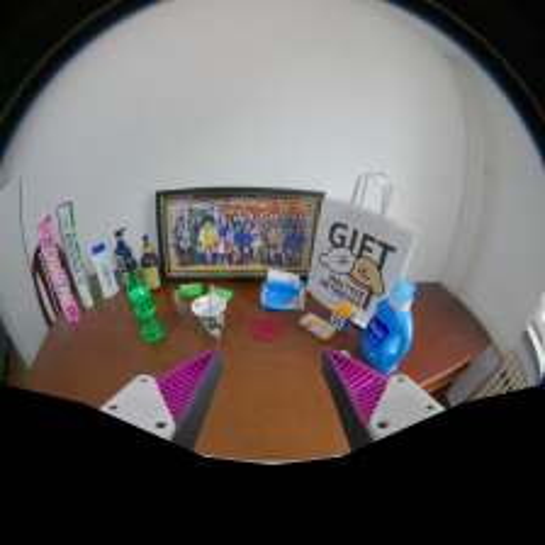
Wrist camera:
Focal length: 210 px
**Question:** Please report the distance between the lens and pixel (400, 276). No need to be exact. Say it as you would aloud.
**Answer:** Forty-nine centimetres

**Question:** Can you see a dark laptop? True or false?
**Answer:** False

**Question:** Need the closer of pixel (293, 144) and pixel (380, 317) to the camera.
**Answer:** Pixel (380, 317)

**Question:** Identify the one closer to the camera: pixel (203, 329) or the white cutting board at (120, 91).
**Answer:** No white cutting board visible

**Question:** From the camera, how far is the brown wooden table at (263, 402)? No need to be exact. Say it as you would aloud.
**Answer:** Forty centimetres

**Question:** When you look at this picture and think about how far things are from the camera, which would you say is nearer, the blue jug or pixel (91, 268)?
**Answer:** The blue jug

